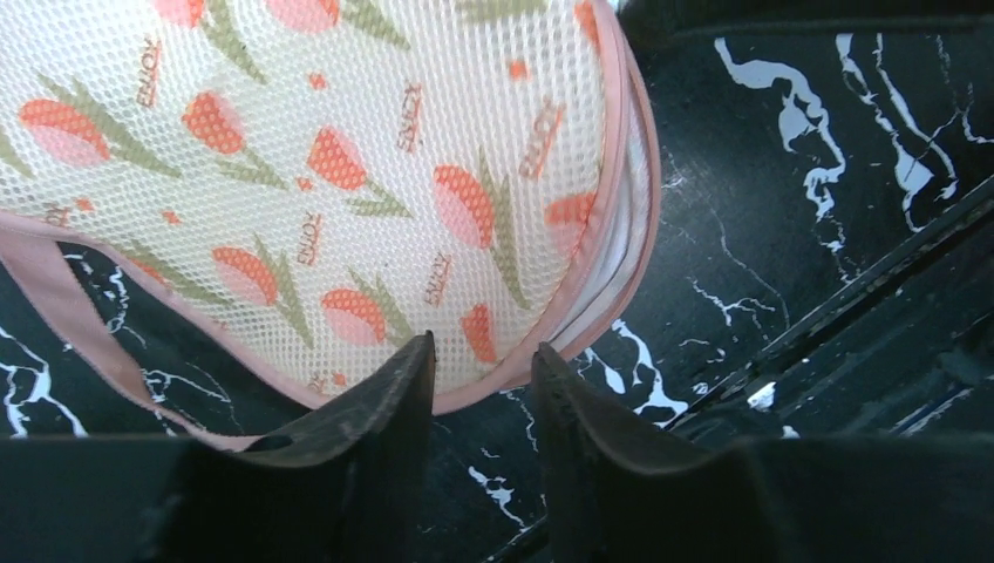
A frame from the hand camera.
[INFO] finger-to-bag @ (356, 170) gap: 79 millimetres
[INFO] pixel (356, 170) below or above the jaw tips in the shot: above
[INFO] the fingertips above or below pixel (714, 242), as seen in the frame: below
